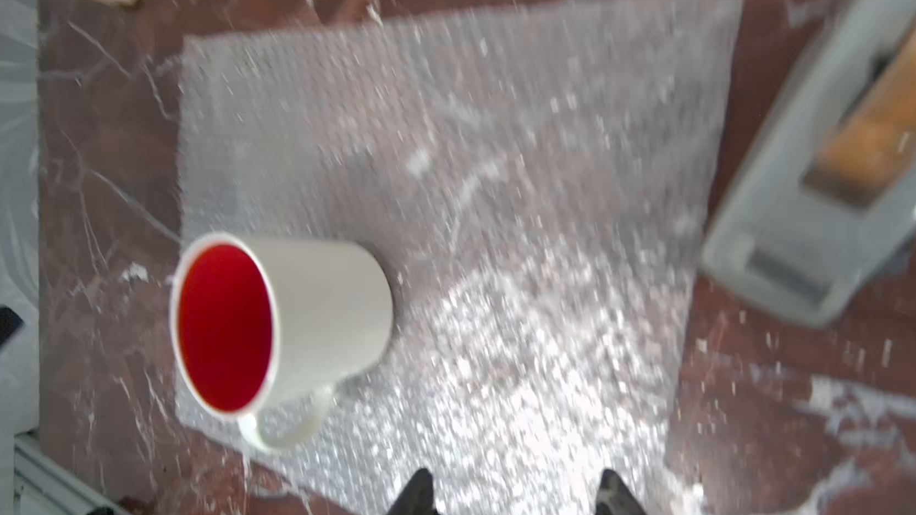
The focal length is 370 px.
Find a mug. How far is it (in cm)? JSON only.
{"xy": [279, 315], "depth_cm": 16.4}
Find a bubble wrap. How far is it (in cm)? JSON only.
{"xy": [492, 143], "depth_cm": 21.3}
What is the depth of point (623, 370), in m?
0.189
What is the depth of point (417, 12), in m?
0.230
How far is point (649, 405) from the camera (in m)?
0.185
